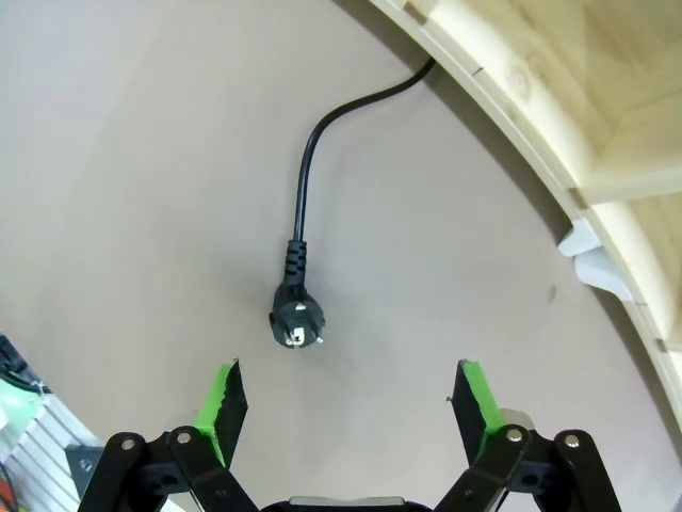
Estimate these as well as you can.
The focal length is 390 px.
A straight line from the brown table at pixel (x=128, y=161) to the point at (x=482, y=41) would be 0.276 m long.
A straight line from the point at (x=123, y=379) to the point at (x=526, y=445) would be 0.274 m long.
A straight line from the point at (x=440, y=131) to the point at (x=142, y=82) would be 0.246 m long.
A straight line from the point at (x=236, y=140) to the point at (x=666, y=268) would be 0.399 m long.
